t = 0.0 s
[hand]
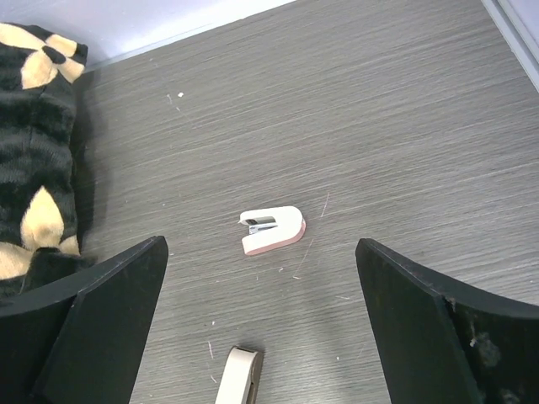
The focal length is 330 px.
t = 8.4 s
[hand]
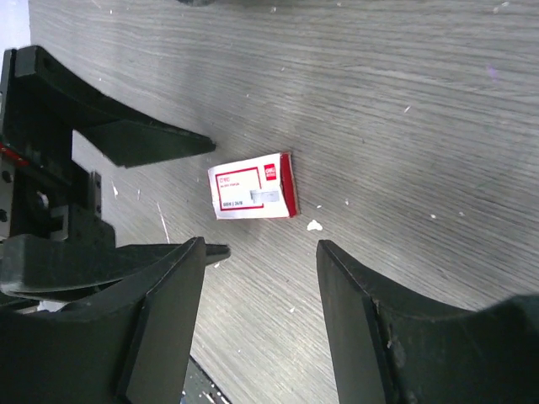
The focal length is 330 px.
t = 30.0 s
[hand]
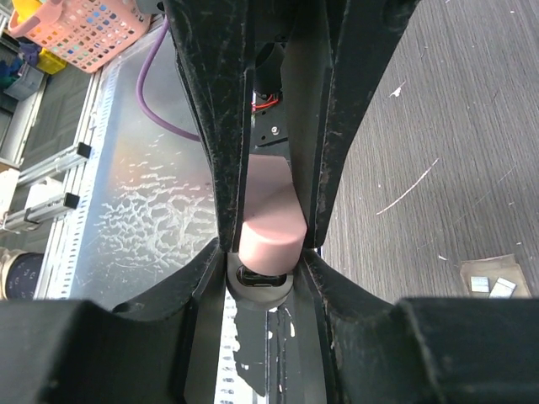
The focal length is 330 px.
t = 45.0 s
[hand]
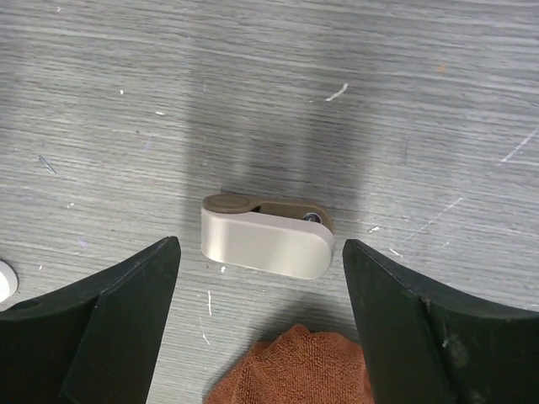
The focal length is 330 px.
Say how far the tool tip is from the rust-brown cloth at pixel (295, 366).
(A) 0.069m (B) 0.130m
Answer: A
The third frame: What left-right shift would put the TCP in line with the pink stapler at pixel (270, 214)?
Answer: Right: 0.004m.
